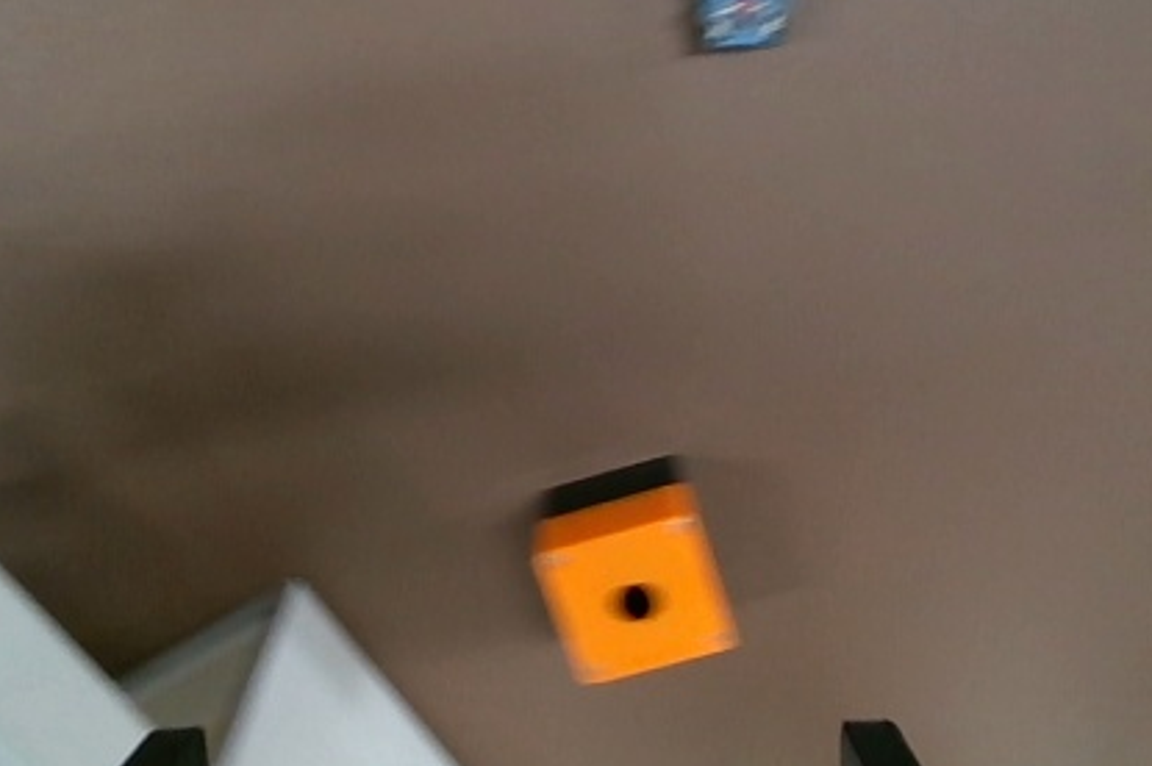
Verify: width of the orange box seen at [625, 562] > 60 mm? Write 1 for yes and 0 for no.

1

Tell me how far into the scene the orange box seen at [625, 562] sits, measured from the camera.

About 49.8 cm.

